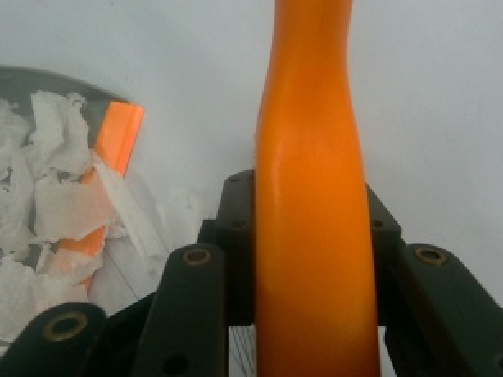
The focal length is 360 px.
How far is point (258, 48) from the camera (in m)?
0.185
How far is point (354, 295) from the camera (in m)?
0.070
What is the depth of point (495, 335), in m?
0.051
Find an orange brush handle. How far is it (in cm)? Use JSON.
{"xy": [317, 327], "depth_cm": 6.7}
